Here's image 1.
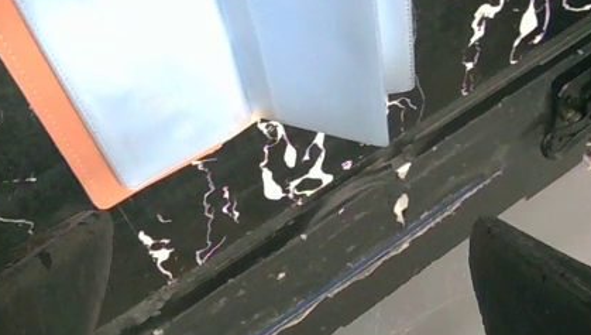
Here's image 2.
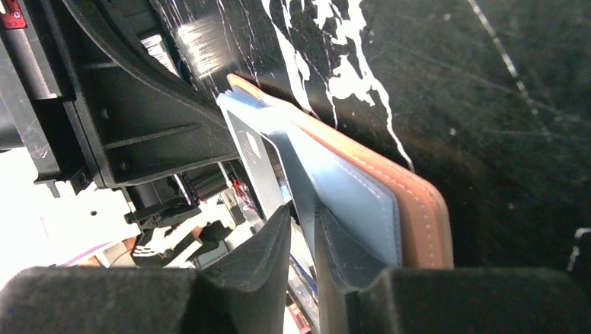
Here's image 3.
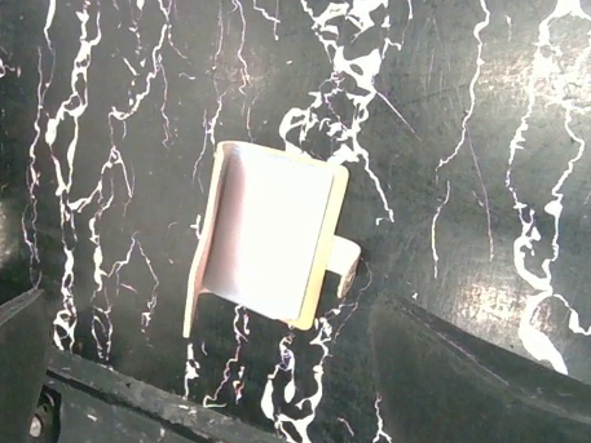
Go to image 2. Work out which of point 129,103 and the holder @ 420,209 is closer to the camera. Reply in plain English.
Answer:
From the camera's viewpoint, the closer of point 129,103 and the holder @ 420,209 is the holder @ 420,209.
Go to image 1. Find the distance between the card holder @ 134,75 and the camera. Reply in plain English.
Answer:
Looking through the camera, the card holder @ 134,75 is about 22.0 centimetres away.
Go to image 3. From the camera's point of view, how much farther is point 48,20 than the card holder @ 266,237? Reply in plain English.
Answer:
The depth offset of point 48,20 relative to the card holder @ 266,237 is 7.3 centimetres.
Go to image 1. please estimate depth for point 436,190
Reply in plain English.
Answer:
Relative to the camera, point 436,190 sits at a depth of 40.9 centimetres.
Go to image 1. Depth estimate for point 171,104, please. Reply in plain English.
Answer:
Relative to the camera, point 171,104 sits at a depth of 23.7 centimetres.
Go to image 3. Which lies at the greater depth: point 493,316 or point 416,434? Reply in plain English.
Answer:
Of point 493,316 and point 416,434, the more remote from the camera is point 493,316.
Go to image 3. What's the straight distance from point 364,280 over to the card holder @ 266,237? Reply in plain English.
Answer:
The distance from point 364,280 to the card holder @ 266,237 is 6.6 centimetres.
